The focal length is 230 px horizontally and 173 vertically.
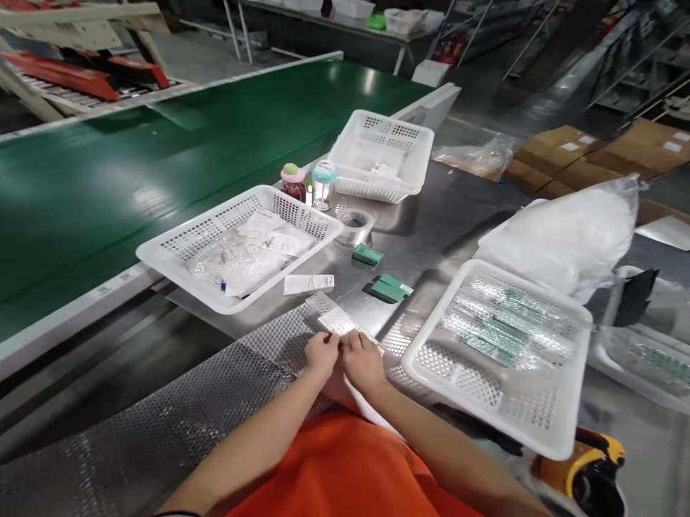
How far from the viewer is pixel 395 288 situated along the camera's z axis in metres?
0.608

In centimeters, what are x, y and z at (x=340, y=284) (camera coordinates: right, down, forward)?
(-1.5, 10.0, 65.5)

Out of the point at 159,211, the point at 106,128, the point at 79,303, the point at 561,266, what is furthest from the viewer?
the point at 106,128

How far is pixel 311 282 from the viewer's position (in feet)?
2.035

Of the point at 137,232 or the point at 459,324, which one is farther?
the point at 137,232

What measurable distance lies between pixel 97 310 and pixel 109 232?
0.295 metres

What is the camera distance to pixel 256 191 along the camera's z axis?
64.8 centimetres

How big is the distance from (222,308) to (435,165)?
3.493 feet

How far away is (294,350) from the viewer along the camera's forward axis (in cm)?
52.1

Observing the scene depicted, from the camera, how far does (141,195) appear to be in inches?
26.68

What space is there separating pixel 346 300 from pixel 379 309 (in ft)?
0.314

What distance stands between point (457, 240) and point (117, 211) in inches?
42.07

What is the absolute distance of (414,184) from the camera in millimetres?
728

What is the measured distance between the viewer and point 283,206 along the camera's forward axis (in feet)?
2.254

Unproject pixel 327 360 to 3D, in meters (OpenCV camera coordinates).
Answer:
(-0.031, 0.240, 0.401)

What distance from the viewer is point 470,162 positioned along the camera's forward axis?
4.834ft

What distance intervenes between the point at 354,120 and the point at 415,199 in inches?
16.70

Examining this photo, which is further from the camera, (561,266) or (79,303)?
(561,266)

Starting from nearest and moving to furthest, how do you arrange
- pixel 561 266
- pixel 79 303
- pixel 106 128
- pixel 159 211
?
pixel 79 303 < pixel 561 266 < pixel 159 211 < pixel 106 128

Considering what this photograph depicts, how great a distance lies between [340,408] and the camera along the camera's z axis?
1.729 ft

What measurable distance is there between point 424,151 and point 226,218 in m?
0.718

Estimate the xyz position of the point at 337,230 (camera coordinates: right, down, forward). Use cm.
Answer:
(-2.0, -9.8, 60.0)
